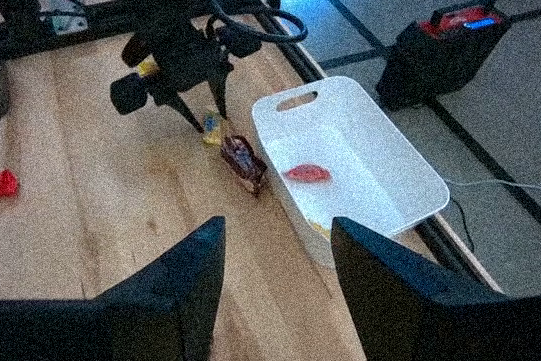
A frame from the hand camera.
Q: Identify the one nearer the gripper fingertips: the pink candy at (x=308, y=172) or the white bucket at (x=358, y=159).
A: The pink candy.
